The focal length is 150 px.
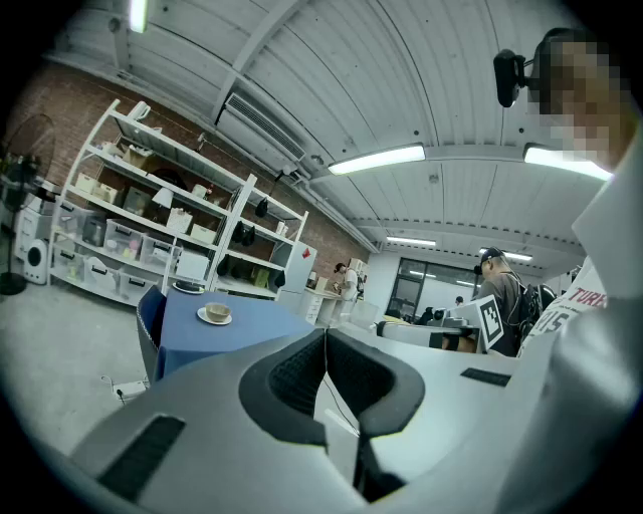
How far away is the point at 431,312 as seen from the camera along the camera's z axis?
3.535 m

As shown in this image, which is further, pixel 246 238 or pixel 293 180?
pixel 293 180

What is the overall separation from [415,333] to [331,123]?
219.6 centimetres

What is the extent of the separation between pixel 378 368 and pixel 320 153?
2.611 meters

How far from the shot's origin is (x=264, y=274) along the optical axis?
2226mm

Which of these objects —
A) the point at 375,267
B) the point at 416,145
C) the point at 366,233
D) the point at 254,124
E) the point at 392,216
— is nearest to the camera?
the point at 416,145

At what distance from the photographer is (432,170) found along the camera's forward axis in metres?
1.625

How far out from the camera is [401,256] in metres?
4.944

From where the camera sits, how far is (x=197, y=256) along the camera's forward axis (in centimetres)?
130.3

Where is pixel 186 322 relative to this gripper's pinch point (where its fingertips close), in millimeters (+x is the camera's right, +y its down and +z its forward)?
(-504, 197, 308)

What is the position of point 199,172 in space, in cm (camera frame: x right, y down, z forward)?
(-163.3, -110.2, 154.9)

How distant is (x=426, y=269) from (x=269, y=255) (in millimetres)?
4764

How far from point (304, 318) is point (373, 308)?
1.323m

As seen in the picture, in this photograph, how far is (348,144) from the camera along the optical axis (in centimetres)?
177.9

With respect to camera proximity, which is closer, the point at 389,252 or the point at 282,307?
the point at 282,307

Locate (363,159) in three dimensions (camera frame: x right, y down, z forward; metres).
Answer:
(0.468, -1.090, 1.533)

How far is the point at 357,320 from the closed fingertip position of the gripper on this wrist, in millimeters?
2709

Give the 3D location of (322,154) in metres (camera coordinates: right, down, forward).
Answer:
(0.000, -1.570, 2.115)

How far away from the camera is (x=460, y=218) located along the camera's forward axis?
222.6 centimetres

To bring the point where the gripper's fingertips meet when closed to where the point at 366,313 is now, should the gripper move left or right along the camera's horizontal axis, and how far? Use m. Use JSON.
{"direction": "right", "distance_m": 0.756}

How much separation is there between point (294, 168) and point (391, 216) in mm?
2385

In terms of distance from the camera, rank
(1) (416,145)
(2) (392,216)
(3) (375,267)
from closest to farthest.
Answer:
(1) (416,145) < (2) (392,216) < (3) (375,267)

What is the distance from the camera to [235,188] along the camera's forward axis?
73.49 inches

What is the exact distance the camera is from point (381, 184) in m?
2.381

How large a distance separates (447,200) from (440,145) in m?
1.118

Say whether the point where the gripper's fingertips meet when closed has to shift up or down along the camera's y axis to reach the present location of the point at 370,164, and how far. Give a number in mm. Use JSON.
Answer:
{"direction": "up", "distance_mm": 1111}

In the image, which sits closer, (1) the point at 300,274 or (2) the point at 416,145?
(2) the point at 416,145
